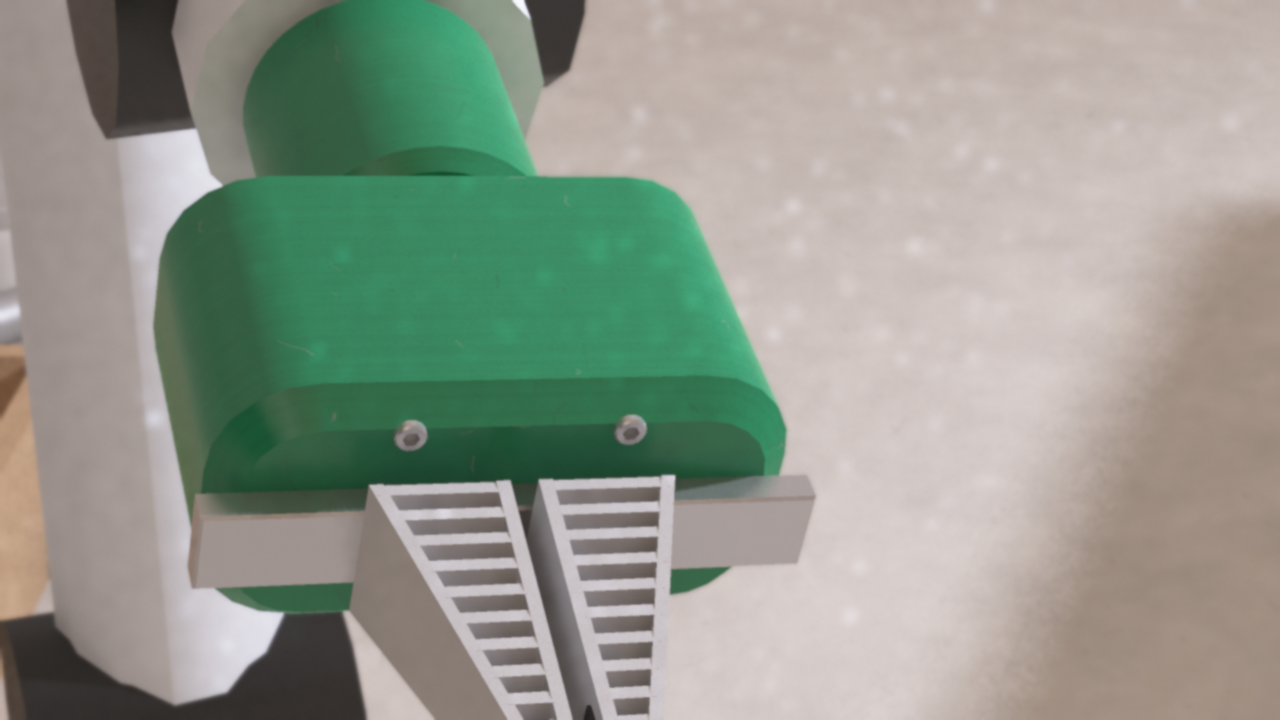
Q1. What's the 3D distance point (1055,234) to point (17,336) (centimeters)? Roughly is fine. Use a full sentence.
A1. The distance separating point (1055,234) and point (17,336) is roughly 56 cm.

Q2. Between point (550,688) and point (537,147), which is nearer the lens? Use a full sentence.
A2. Of point (537,147) and point (550,688), the one in front from the camera's view is point (550,688).

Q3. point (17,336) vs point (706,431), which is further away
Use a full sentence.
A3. In this photo, of point (17,336) and point (706,431), the more distant one is point (17,336).

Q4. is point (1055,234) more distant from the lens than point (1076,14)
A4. Nope

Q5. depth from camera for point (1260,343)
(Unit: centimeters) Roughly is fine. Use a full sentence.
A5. The picture puts point (1260,343) at a depth of 147 cm.

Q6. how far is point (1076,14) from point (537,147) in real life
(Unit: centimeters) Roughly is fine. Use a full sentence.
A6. Point (537,147) and point (1076,14) sit about 45 cm from each other.

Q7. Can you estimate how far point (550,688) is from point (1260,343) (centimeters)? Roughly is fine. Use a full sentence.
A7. The estimated distance from point (550,688) to point (1260,343) is 111 cm.

